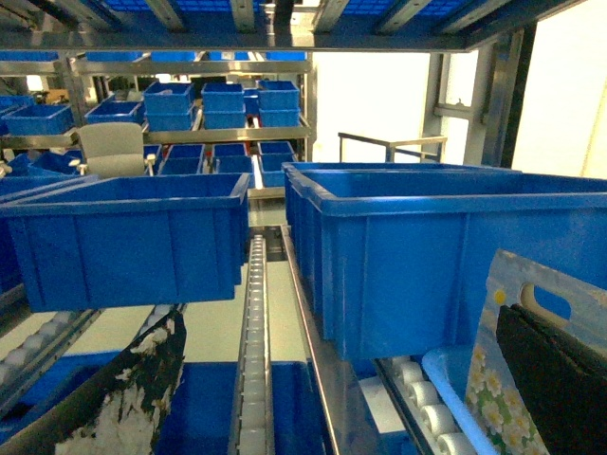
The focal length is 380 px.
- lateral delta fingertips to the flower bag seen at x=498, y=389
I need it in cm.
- Right 13.5 cm.
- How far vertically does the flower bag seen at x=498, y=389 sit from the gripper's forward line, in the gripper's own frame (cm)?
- Down 18.0 cm.
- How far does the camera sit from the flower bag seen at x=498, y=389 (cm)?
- 29.2 cm.
